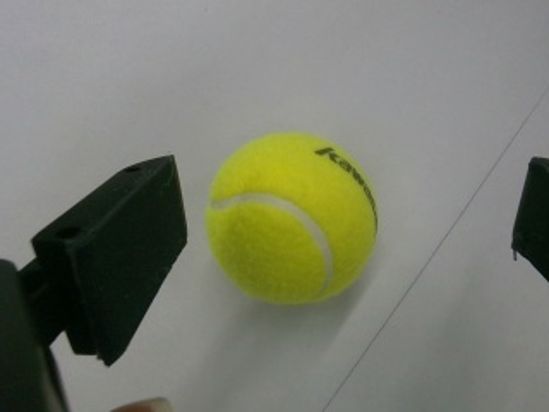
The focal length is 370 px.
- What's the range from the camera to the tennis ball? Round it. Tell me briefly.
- Roughly 12 cm from the viewpoint.
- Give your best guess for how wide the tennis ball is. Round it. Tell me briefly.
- Best guess: 6 cm.
